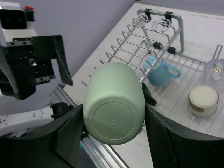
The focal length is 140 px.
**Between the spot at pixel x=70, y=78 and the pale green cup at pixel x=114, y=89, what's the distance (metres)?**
0.191 m.

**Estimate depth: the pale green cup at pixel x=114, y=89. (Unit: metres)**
0.116 m.

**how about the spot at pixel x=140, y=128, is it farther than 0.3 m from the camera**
No.

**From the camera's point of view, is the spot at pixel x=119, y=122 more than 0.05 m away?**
Yes.

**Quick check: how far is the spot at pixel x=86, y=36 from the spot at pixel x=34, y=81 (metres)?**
0.604 m.

